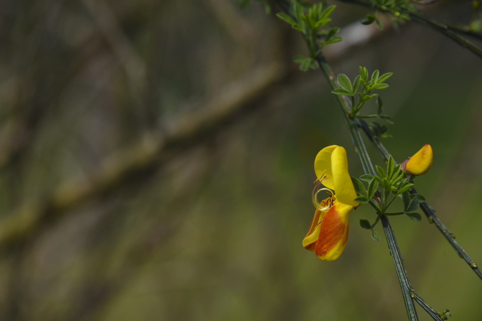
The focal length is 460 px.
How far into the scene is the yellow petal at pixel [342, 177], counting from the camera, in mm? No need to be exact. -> About 95 millimetres.
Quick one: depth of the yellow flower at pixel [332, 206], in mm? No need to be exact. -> About 98 millimetres.
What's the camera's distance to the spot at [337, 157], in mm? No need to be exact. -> About 96 millimetres from the camera.
